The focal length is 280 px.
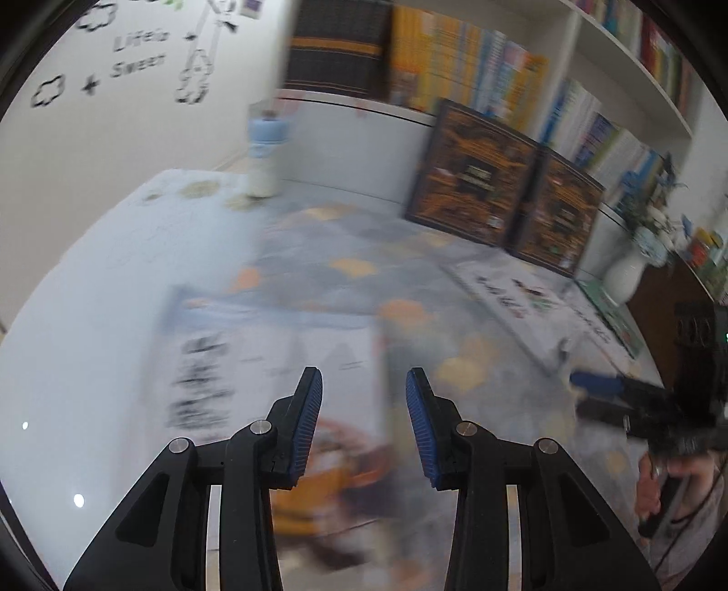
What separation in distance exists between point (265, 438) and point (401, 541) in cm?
16.8

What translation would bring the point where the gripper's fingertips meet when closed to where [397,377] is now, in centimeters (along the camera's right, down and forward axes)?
(3.3, 3.4, 12.1)

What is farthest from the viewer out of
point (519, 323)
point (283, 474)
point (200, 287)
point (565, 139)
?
point (565, 139)

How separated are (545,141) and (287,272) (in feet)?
1.880

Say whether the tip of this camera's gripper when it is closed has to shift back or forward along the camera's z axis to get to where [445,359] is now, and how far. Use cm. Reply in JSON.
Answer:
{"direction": "forward", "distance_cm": 14.7}

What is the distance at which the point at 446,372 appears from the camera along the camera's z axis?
26.6 centimetres

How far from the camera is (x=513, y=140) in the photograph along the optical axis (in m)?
0.384

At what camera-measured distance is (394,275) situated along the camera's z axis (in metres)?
0.358

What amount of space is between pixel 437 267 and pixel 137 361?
0.393m

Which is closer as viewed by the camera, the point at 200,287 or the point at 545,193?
the point at 200,287

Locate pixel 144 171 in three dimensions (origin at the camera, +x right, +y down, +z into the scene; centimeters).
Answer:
(-129.1, -78.3, 114.9)

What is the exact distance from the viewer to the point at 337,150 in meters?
0.465

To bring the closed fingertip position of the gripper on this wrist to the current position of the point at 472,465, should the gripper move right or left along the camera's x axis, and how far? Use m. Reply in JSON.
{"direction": "right", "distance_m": 0.029}

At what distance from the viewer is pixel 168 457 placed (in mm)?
55

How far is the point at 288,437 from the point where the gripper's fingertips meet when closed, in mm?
61

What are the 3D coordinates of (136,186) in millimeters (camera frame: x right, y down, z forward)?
(-1313, -680, 1127)

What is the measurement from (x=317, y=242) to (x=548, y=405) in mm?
363

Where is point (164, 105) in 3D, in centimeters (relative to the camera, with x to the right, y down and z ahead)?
(-121.0, -121.3, 106.0)

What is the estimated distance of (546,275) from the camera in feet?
1.554

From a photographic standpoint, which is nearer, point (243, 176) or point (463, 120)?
point (463, 120)

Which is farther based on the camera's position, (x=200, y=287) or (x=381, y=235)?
(x=381, y=235)

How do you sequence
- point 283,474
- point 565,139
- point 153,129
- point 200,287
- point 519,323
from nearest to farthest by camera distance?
point 283,474 → point 200,287 → point 519,323 → point 565,139 → point 153,129

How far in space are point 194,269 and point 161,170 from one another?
1710 mm

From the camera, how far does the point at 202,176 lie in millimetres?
481

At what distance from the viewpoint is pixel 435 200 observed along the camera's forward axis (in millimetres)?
458

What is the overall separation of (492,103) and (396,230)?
344 mm

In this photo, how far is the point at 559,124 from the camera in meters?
0.387
